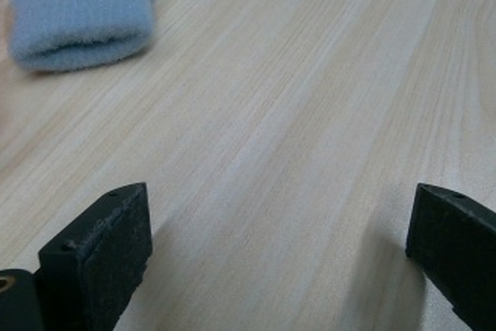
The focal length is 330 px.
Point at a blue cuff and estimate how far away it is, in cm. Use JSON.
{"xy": [73, 34], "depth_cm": 12.6}
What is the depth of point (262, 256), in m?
0.10
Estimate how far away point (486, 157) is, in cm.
12.1
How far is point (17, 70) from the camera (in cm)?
14.0
